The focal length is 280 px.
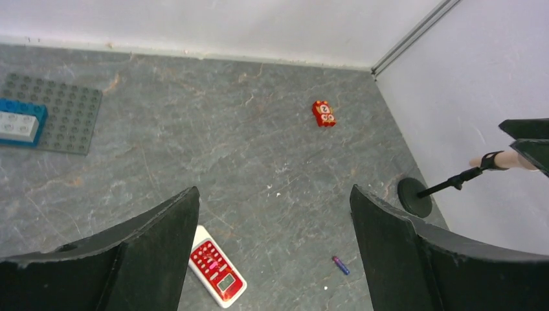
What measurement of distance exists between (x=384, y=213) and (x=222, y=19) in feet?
2.018

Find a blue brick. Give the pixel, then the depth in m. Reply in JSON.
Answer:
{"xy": [26, 111], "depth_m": 0.413}

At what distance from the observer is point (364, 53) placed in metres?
0.894

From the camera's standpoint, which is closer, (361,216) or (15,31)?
(361,216)

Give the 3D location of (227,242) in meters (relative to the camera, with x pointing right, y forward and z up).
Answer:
(-0.091, 0.493, -0.154)

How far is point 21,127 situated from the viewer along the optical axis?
0.388m

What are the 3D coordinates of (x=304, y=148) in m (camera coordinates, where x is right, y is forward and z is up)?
(0.061, 0.667, 0.017)

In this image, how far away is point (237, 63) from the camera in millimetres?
691

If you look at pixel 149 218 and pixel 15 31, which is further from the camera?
pixel 15 31

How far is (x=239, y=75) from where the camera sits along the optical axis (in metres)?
0.677

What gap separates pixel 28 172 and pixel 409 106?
96.8 cm

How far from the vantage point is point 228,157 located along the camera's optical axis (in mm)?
566

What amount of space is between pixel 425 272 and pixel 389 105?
0.990 metres

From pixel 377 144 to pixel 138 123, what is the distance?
0.614m

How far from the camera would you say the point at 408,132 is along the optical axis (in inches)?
36.60

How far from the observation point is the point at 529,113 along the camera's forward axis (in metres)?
0.660

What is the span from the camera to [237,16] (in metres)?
0.608

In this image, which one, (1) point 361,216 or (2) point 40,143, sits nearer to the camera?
(1) point 361,216

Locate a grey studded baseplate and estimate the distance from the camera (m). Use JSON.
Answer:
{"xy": [61, 113], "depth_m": 0.454}
